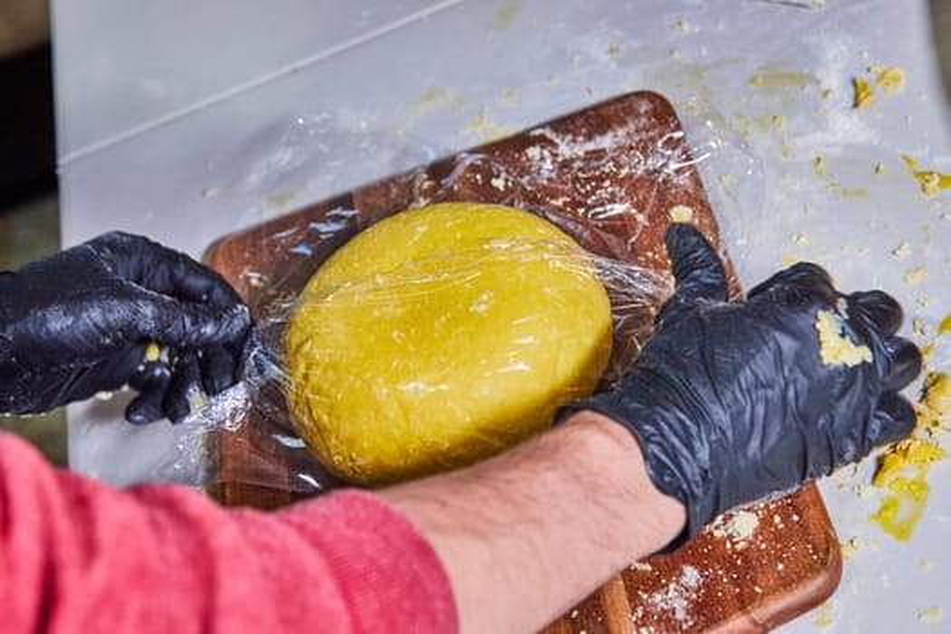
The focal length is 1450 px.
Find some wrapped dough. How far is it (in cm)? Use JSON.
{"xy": [441, 341], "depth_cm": 71.2}
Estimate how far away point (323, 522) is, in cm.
53.5
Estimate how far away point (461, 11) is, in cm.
93.0
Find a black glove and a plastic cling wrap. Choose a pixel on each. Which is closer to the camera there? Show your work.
Black glove: at (759, 384), depth: about 66.0 cm
Plastic cling wrap: at (528, 174), depth: about 83.3 cm
Compare the depths: 66.0 < 83.3
Closer to the camera: black glove
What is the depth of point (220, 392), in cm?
77.3
